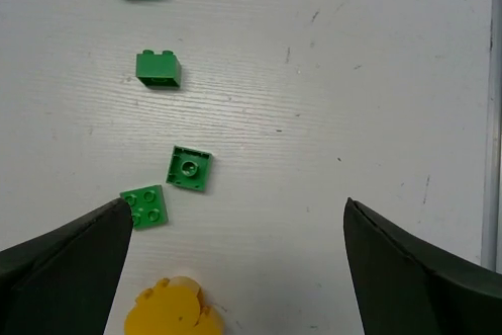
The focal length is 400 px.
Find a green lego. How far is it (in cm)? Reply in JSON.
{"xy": [189, 168], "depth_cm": 32.9}
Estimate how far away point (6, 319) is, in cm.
7.5
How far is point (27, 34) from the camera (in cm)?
34.7
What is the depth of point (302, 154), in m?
0.352
